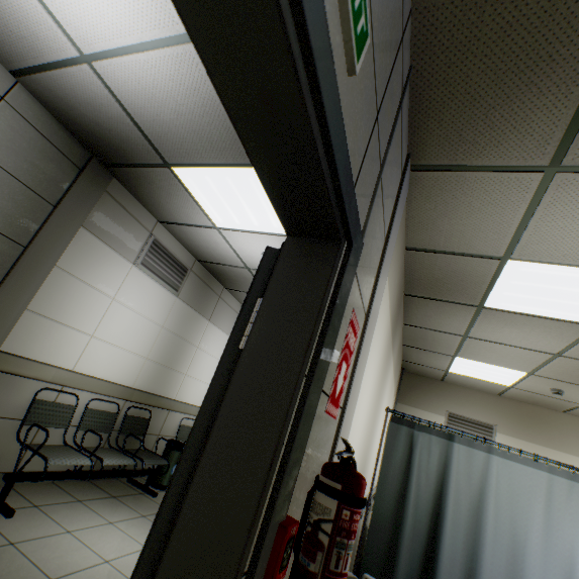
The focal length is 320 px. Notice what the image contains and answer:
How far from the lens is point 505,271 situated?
2946 mm

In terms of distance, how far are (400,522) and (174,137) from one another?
3.70 metres

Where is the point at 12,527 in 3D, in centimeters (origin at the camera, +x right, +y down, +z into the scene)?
(-224, 193, 254)

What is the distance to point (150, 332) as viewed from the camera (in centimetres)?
457

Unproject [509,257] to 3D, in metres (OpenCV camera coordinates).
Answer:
(1.84, -0.27, 2.78)

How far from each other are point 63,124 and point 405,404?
23.9 feet

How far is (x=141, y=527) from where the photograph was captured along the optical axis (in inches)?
132

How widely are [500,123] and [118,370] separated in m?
4.59

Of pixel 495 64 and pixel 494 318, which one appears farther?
pixel 494 318

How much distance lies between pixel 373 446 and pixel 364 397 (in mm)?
1803

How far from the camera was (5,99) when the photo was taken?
265 centimetres

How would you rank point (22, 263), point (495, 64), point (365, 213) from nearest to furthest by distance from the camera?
point (365, 213), point (495, 64), point (22, 263)

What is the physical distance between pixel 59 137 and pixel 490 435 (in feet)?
26.5

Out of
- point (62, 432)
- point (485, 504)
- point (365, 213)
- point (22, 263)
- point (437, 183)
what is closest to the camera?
point (365, 213)

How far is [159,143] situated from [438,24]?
7.55ft

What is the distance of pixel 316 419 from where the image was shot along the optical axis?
3.81ft

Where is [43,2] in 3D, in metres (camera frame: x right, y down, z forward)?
(-1.56, -1.82, 1.98)

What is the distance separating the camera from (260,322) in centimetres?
102

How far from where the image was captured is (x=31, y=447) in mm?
3001

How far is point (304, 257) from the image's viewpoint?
1085 mm

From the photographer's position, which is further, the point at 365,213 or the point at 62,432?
the point at 62,432

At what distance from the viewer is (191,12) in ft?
1.85

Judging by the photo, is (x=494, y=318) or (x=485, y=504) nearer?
(x=485, y=504)
